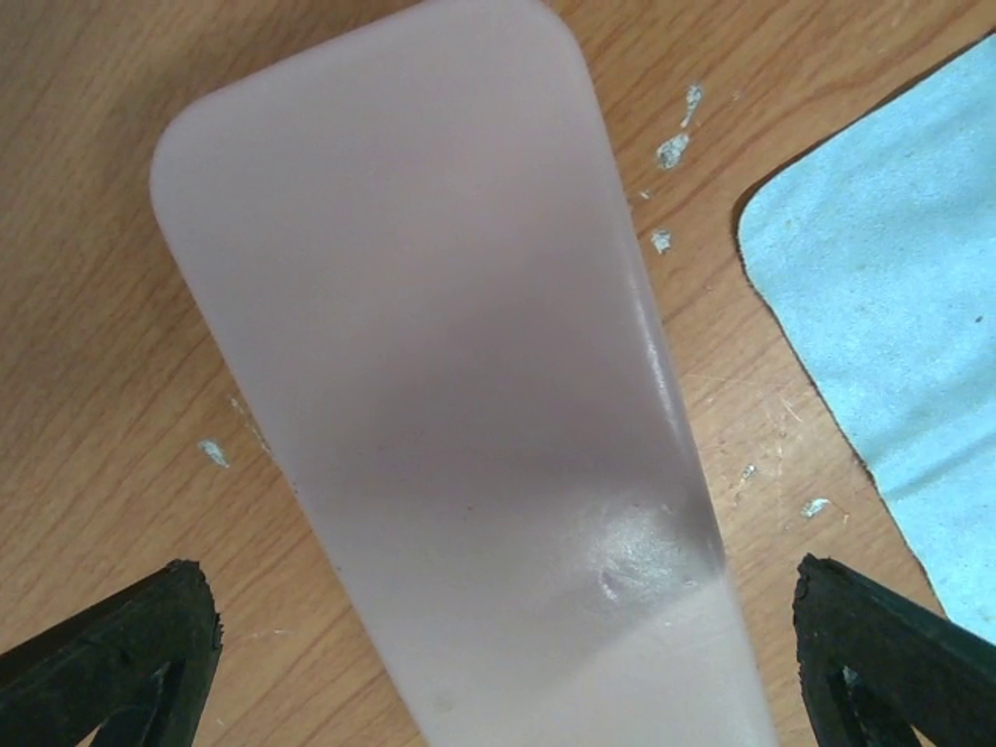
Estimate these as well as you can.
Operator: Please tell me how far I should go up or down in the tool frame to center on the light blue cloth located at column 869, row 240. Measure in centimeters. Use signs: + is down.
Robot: -4.6
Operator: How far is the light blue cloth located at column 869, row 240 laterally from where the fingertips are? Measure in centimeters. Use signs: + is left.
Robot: -7.1
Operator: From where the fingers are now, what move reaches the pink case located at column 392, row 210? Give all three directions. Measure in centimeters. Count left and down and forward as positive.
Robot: [+1.6, -5.6, +2.0]
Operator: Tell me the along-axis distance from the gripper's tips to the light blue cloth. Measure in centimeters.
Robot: 4.6
